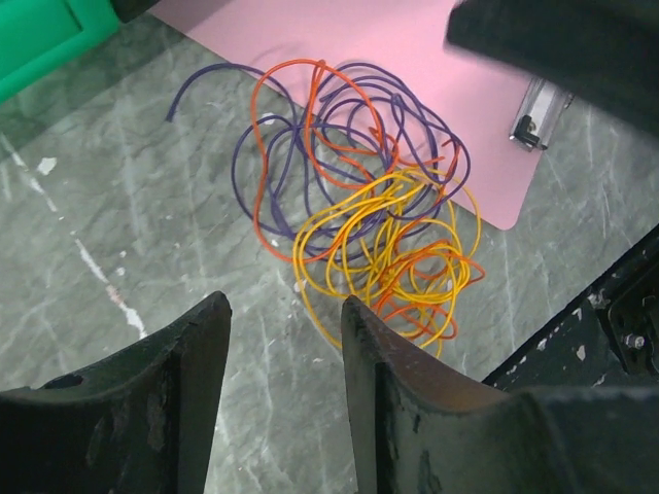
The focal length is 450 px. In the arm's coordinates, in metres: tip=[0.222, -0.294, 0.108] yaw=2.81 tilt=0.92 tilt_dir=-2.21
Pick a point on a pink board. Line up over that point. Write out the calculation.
Pink board: at (259, 33)
Spot straight below the gripper: (225, 276)
Error right in the picture ≈ 0.016 m
Error up in the picture ≈ 0.130 m
Picture right, in the arm's axes = (cos(yaw), sin(yaw)) = (cos(2.81), sin(2.81)) = (-0.946, 0.326)
Picture up, in the arm's axes = (-sin(yaw), cos(yaw)) = (-0.326, -0.946)
Move = error right × picture right + error up × picture up = 0.016 × (-0.946, 0.326) + 0.130 × (-0.326, -0.946) = (-0.058, -0.118) m
Goal = tip + move = (0.222, -0.294) + (-0.058, -0.118) = (0.164, -0.412) m
Length of the move = √((-0.058)² + (-0.118)²) = 0.131 m
Lined up before moving (within 0.02 m)? 0.131 ≥ 0.02, so no
